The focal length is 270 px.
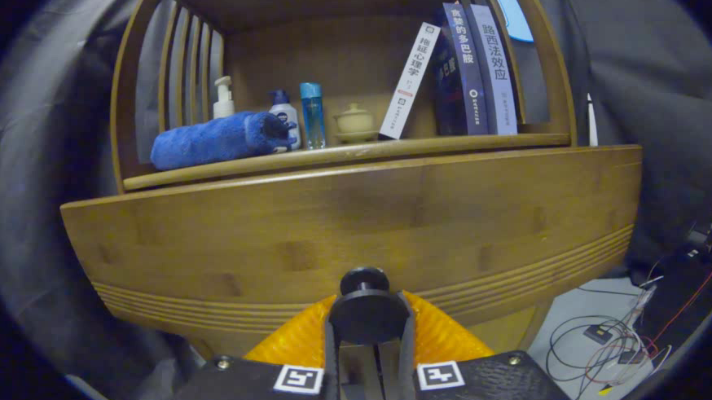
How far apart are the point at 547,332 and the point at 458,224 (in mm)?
870

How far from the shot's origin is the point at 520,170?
0.436 feet

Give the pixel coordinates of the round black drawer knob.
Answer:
(364, 283)

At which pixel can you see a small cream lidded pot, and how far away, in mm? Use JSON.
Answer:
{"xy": [356, 123], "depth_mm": 461}

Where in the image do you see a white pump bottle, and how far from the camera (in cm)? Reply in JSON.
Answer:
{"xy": [223, 98], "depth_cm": 43.6}

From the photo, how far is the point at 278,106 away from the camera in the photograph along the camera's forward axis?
479mm

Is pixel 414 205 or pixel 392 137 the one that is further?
pixel 392 137

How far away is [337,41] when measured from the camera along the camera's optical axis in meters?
0.513

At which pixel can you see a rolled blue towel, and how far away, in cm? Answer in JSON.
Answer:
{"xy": [219, 139], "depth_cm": 27.0}

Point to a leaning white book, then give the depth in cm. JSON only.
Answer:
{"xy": [410, 80], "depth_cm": 38.5}

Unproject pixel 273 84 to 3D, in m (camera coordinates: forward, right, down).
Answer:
(0.526, -0.189, -0.295)

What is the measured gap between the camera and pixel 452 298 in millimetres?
150

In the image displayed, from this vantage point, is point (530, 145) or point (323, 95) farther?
point (323, 95)

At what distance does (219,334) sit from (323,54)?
613 millimetres

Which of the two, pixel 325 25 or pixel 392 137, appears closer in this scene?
pixel 392 137

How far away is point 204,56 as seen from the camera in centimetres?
39.3

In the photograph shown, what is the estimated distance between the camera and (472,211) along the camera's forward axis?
13.9 cm

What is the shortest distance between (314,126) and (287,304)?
410 mm

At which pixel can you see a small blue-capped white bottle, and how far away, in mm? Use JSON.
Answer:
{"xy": [283, 111], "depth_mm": 481}

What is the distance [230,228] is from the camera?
0.138 m

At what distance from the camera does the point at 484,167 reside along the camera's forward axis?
0.132 meters

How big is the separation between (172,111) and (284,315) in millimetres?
384

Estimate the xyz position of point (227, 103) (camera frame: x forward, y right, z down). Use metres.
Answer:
(0.441, -0.251, -0.212)
